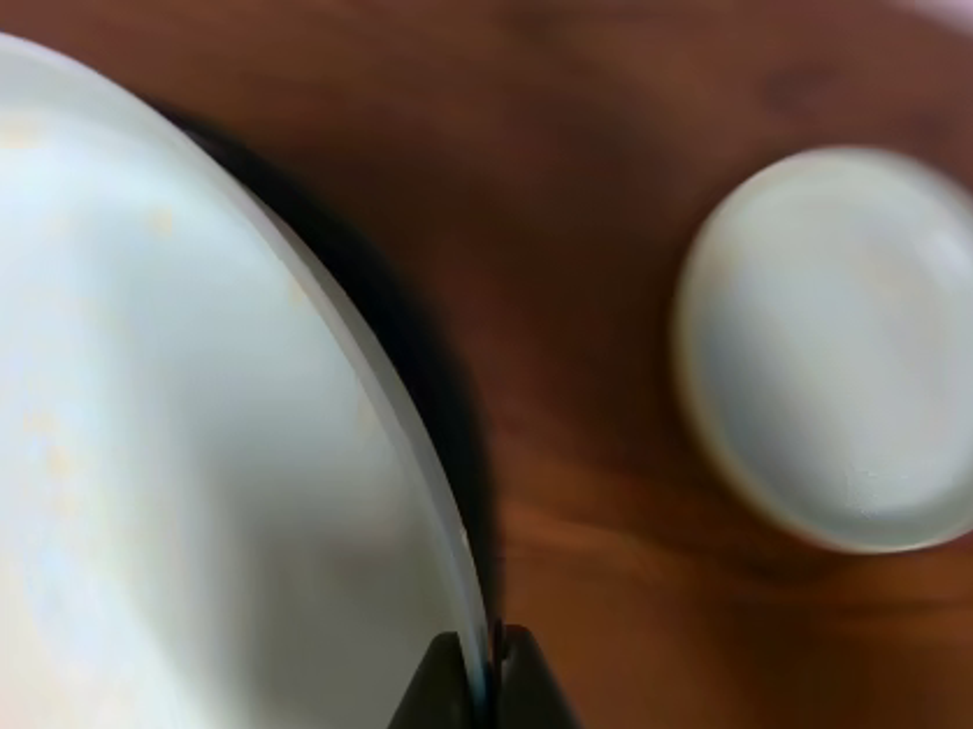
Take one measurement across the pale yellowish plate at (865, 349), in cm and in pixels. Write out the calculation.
Actual span ~ 19.3 cm
Edges: (862, 149), (862, 551)
Span in the image = 551 - 149 = 402 px
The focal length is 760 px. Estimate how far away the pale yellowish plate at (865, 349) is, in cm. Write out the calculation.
Distance from the camera = focal length * actual span / span in the image = 760 * 19.3 / 402 = 36.5 cm
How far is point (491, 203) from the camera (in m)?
0.34
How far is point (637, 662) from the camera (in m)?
0.32
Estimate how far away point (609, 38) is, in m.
0.36
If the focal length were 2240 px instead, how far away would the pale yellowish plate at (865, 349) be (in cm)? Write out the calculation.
Distance from the camera = focal length * actual span / span in the image = 2240 * 19.3 / 402 = 107.5 cm
